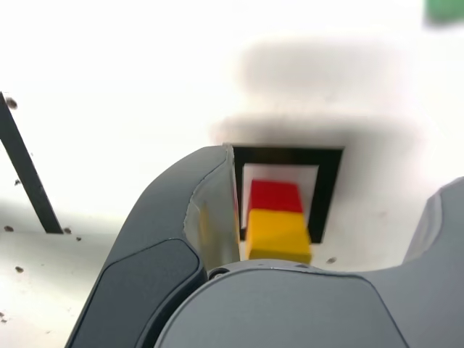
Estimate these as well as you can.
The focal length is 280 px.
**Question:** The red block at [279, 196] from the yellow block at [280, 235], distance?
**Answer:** 4.2 cm

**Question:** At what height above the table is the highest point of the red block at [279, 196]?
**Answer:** 3.5 cm

